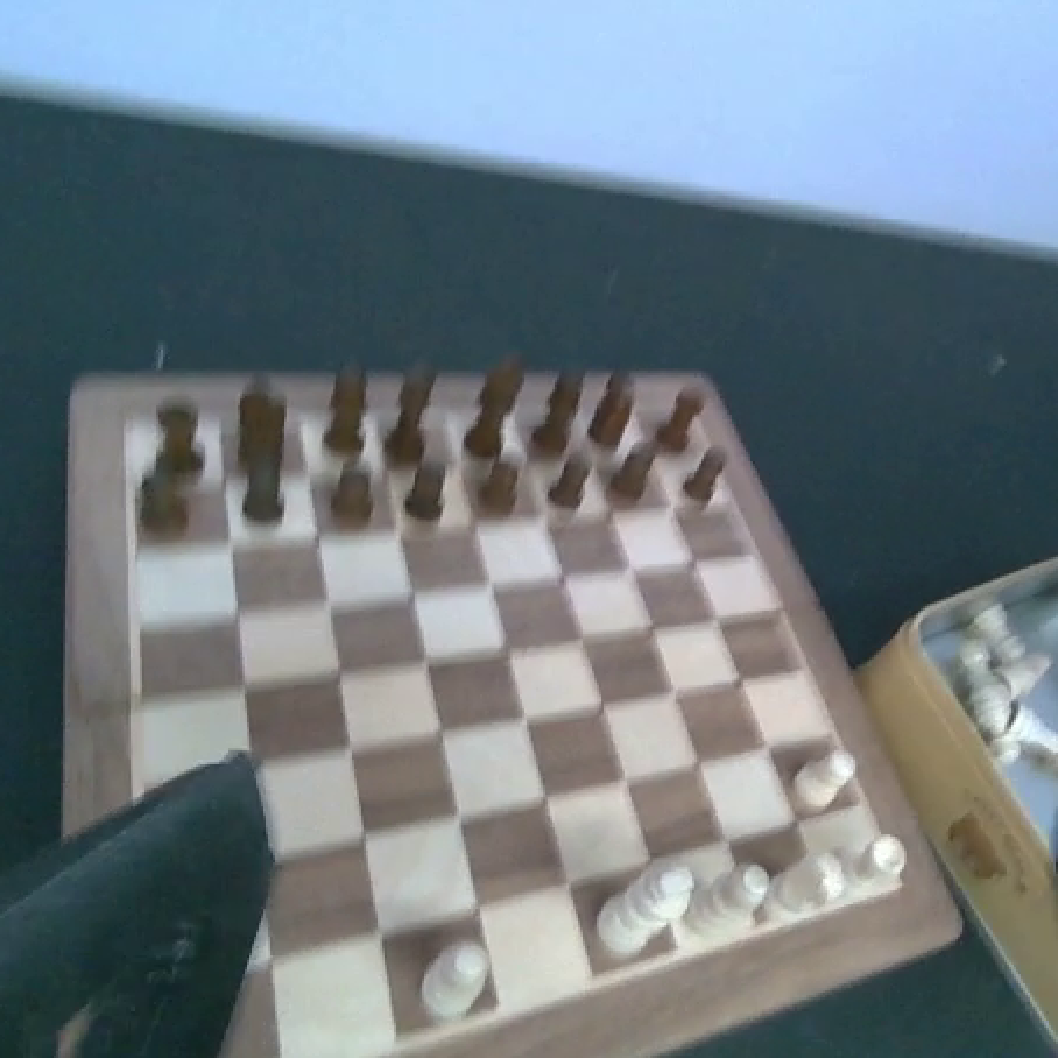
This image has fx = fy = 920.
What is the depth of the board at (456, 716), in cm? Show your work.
True size ≈ 28.8 cm
Edges: (68, 716), (863, 716)
Apparent size = 863 - 68 = 795 px
Depth = focal length · true size / apparent size = 920 · 28.8 / 795 = 33.3 cm
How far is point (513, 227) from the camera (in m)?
0.550
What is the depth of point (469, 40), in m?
0.550
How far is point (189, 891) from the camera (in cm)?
8.0
